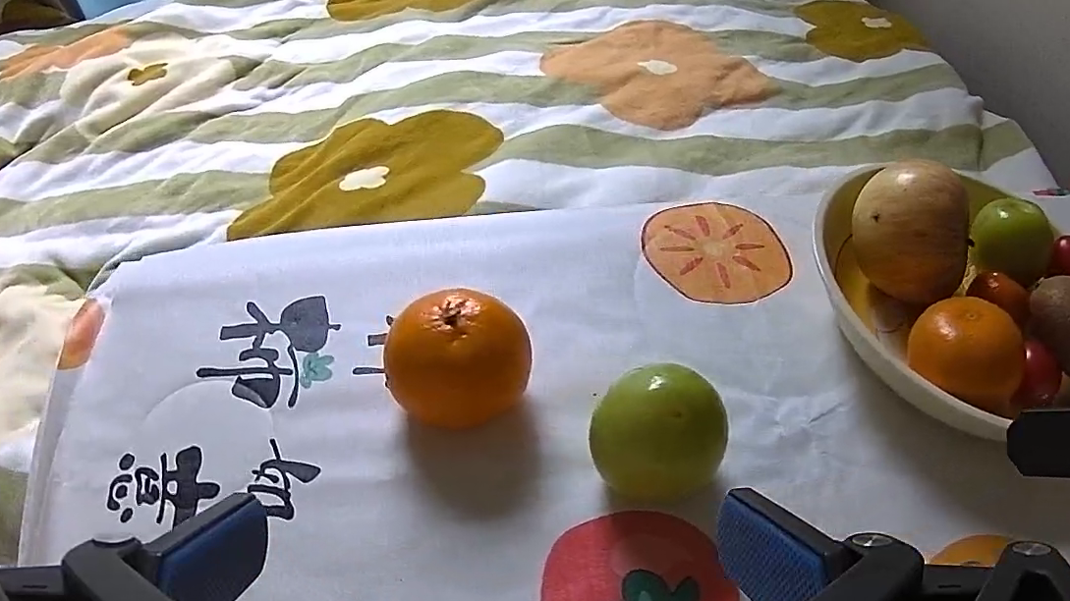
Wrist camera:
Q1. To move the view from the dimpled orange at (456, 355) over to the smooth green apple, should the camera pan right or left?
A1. right

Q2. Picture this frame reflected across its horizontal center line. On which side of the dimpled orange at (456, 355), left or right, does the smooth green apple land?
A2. right

